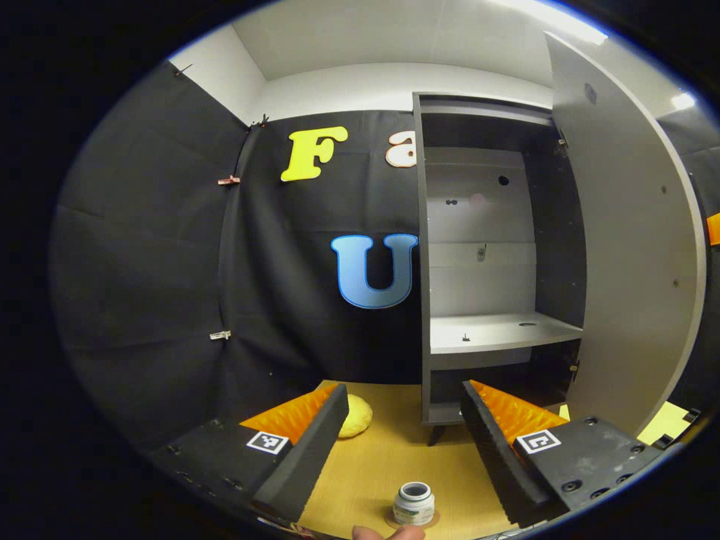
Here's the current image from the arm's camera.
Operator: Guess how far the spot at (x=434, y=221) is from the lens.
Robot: 66.7 centimetres.
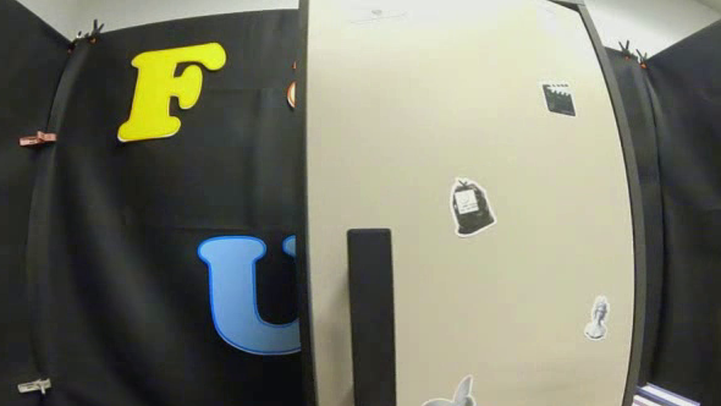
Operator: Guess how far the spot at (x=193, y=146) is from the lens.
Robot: 86.5 centimetres.
